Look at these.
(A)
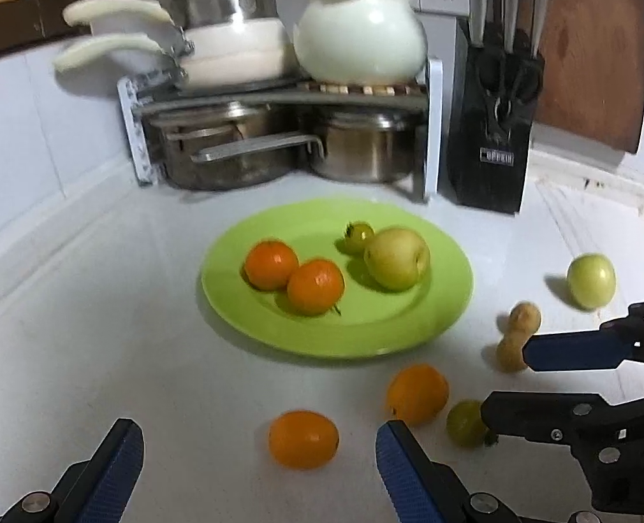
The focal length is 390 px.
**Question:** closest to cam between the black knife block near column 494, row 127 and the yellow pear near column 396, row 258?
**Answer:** The yellow pear

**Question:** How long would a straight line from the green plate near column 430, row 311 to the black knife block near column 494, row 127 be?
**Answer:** 26.6 cm

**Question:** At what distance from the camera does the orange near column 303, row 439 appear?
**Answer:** 17.6 cm

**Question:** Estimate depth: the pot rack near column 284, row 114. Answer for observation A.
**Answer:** 49.2 cm

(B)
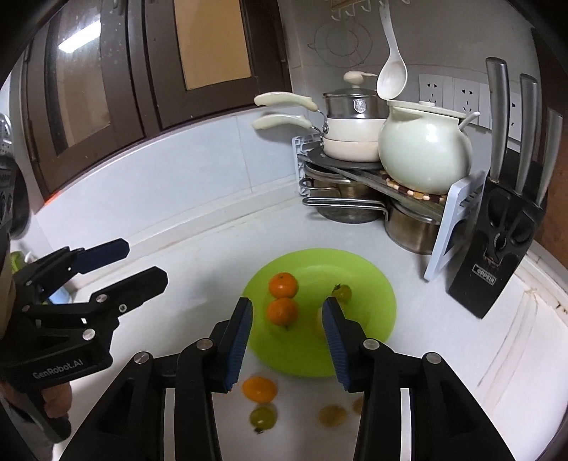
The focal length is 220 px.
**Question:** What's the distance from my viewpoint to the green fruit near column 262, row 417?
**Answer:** 17.3 cm

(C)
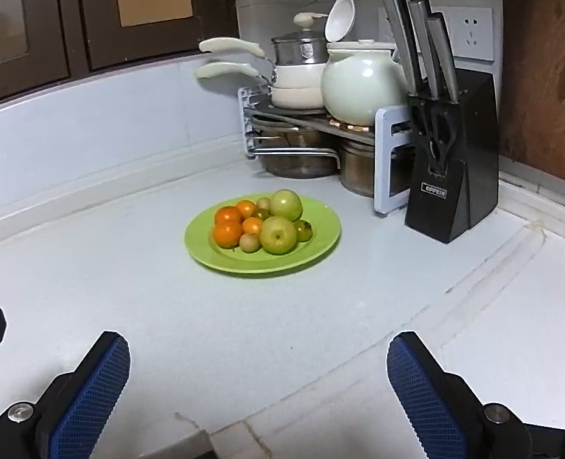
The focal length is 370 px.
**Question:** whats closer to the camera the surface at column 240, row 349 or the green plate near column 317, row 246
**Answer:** The surface at column 240, row 349

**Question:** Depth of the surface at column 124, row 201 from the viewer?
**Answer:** 70.5 cm

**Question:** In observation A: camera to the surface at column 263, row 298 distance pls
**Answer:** 29.8 cm

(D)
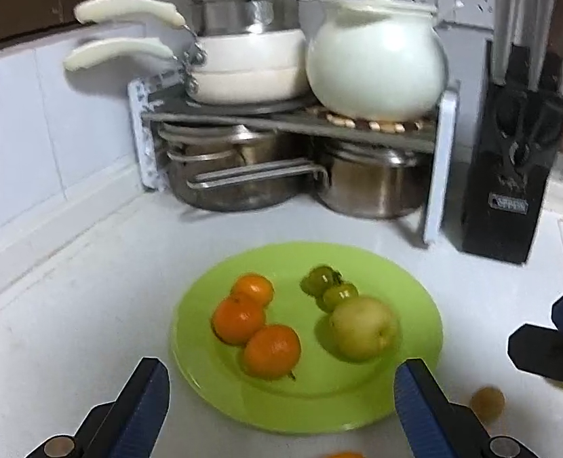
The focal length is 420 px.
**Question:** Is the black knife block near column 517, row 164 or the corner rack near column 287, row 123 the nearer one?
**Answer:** The black knife block

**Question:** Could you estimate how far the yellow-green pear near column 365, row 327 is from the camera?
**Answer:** 29.1 cm

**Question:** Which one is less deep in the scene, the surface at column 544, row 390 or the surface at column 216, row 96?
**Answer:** The surface at column 544, row 390

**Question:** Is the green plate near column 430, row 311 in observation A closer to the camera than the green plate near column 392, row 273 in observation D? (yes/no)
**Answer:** Yes

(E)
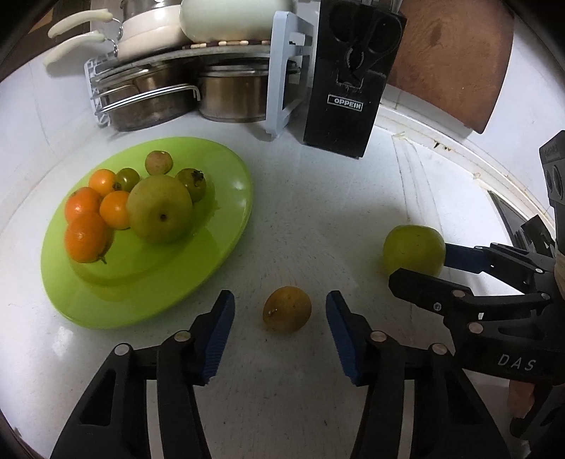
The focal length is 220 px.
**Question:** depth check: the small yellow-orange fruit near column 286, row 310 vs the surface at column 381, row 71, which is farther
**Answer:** The surface at column 381, row 71

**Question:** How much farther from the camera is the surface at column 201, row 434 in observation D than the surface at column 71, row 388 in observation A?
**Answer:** 3.6 cm

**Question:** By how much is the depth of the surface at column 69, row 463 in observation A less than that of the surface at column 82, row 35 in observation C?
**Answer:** 44.2 cm

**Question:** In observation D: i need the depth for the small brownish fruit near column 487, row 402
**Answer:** 24.7 cm

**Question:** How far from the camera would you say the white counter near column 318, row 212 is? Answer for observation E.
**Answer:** 19.0 cm

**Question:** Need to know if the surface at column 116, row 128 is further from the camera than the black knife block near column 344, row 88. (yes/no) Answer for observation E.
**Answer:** Yes

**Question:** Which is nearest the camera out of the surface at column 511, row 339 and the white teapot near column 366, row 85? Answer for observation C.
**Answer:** The surface at column 511, row 339

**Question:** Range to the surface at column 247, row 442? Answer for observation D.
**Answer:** 25.5 cm

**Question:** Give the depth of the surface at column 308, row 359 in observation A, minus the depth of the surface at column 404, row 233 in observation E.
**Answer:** 12.6 cm

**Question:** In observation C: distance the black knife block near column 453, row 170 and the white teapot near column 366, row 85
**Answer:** 17.6 cm

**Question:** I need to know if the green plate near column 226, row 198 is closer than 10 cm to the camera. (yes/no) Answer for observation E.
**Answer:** No

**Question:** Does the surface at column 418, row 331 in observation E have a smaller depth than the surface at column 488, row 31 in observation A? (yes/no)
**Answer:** Yes

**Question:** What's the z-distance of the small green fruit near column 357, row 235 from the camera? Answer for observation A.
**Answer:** 34.2 cm

